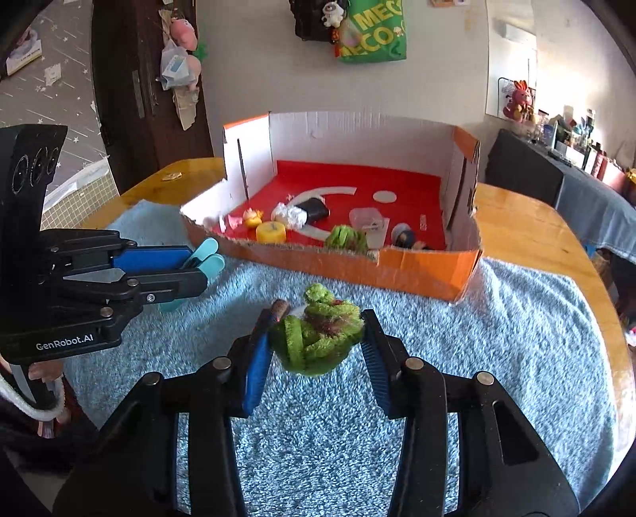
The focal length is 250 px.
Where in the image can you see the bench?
(529, 235)

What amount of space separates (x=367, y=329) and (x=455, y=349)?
3.26 inches

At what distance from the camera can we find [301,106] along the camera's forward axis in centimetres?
107.6

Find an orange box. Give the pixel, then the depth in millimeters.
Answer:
(417,271), 149 millimeters

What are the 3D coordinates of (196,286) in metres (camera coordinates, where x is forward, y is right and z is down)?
(0.143, -0.074, 0.017)

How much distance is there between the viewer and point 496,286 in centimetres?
16.9

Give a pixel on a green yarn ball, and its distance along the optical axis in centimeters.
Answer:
[318, 338], 10.2 centimeters

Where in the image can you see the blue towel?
(497, 318)

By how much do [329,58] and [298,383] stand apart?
1.243 metres

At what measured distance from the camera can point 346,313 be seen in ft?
0.355

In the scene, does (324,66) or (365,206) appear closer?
(365,206)

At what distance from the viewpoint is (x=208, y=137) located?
1305 millimetres

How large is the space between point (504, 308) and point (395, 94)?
110.1 cm

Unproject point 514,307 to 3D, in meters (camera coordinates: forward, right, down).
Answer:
(0.151, 0.164, 0.039)

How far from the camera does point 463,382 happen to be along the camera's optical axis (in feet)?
0.225

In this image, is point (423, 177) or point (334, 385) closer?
point (334, 385)

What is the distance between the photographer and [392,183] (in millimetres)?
305

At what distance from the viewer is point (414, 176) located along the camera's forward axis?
0.288 m

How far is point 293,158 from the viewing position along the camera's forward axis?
335 mm

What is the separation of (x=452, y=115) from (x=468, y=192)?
1.031m

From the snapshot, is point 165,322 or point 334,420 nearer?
point 334,420
